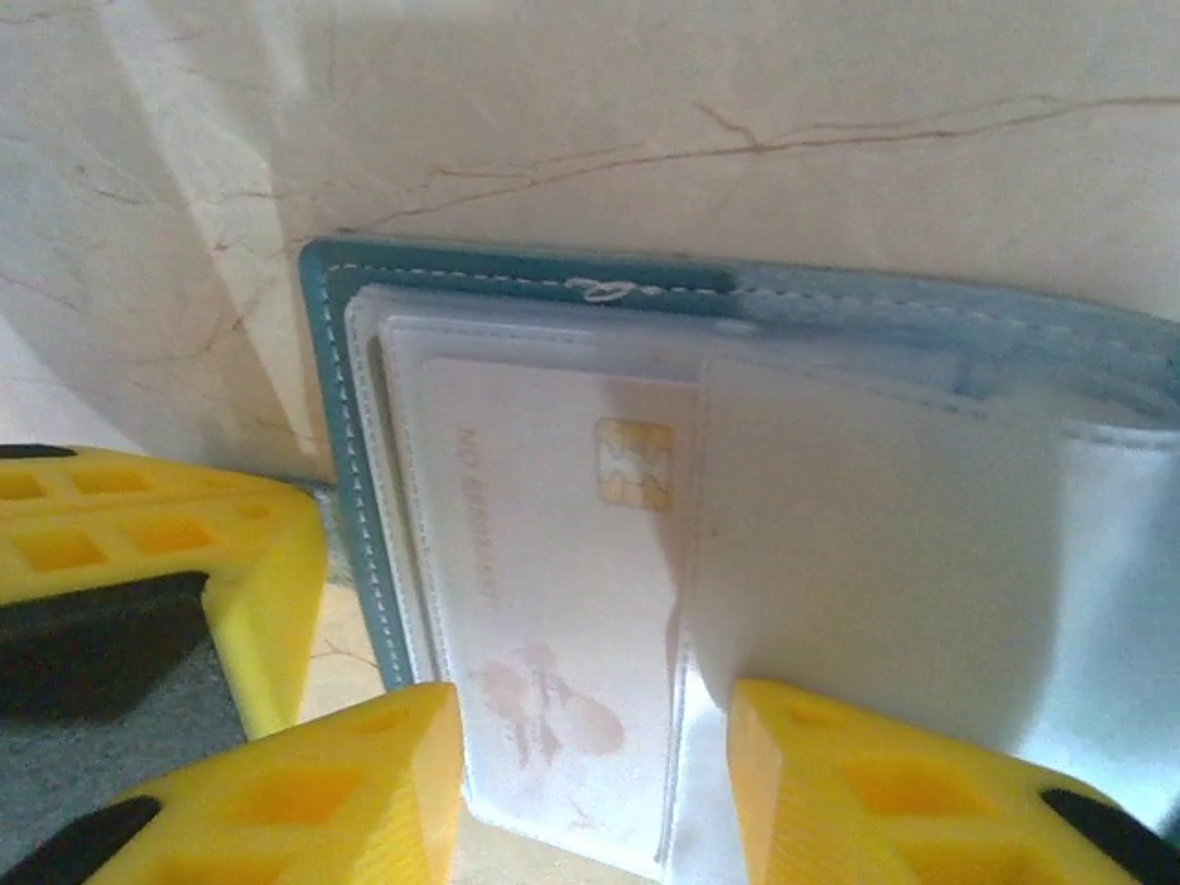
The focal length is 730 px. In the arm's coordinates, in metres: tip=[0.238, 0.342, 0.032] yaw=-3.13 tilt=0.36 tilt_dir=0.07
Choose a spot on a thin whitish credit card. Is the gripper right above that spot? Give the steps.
Thin whitish credit card: pixel (555, 487)
Spot straight below the gripper: (611, 679)
Error right in the picture ≈ -0.007 m
Error up in the picture ≈ 0.030 m
Picture right, in the arm's axes = (cos(yaw), sin(yaw)) = (cos(-3.13), sin(-3.13)) = (-1.000, -0.012)
Picture up, in the arm's axes = (-sin(yaw), cos(yaw)) = (0.012, -1.000)
Move = error right × picture right + error up × picture up = -0.007 × (-1.000, -0.012) + 0.030 × (0.012, -1.000) = (0.007, -0.030) m
New position = tip + move = (0.238, 0.342) + (0.007, -0.030) = (0.245, 0.312) m
Distance to move = √(0.007² + (-0.030)²) = 0.031 m
Lined up (within 0.02 m)? 0.031 ≥ 0.02, so no
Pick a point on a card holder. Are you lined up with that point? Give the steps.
Card holder: pixel (882, 493)
Spot straight below the gripper: (611, 679)
Error right in the picture ≈ 0.029 m
Error up in the picture ≈ 0.036 m
Picture right, in the arm's axes = (cos(yaw), sin(yaw)) = (cos(-3.13), sin(-3.13)) = (-1.000, -0.012)
Picture up, in the arm's axes = (-sin(yaw), cos(yaw)) = (0.012, -1.000)
Move = error right × picture right + error up × picture up = 0.029 × (-1.000, -0.012) + 0.036 × (0.012, -1.000) = (-0.029, -0.036) m
New position = tip + move = (0.238, 0.342) + (-0.029, -0.036) = (0.209, 0.306) m
Distance to move = √((-0.029)² + (-0.036)²) = 0.046 m
Lined up (within 0.02 m)? 0.046 ≥ 0.02, so no
